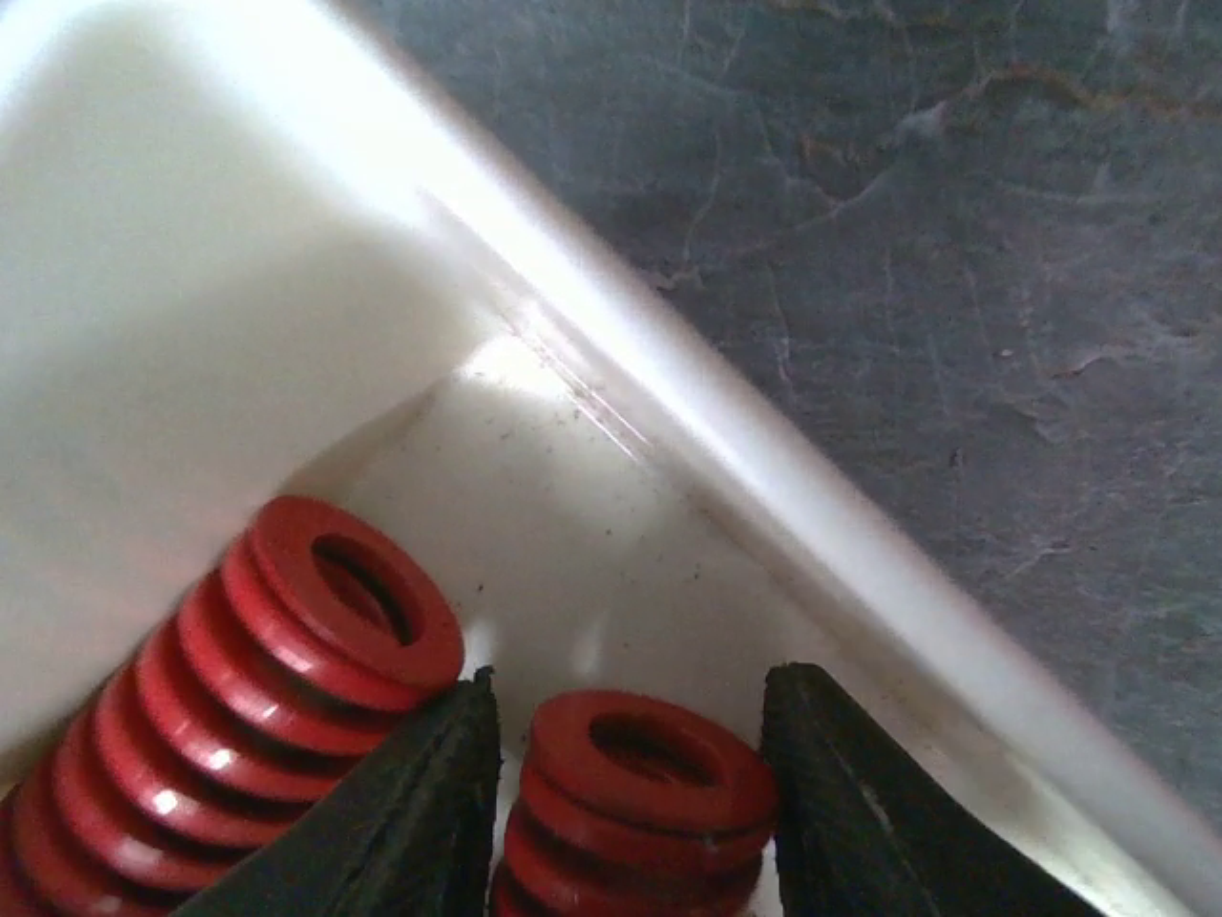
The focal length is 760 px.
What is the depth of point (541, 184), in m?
0.104
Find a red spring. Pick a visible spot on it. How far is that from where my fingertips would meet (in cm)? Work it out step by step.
Where the fingertips would meet: pixel (603, 728), depth: about 9.6 cm
Red spring: pixel (642, 816), depth: about 7.8 cm
Ahead = object depth - fingertip depth = 7.8 - 9.6 = -1.8 cm
Right of the fingertips: about 0.4 cm
Down from the fingertips: about 0.3 cm
Straight-line distance = sqrt(ahead^2 + right^2 + down^2) = sqrt((-1.8)^2 + 0.4^2 + 0.3^2) = 1.9 cm
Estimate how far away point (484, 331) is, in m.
0.103
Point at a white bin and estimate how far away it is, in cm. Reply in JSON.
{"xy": [281, 277], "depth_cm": 10.8}
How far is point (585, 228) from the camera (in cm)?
10.4
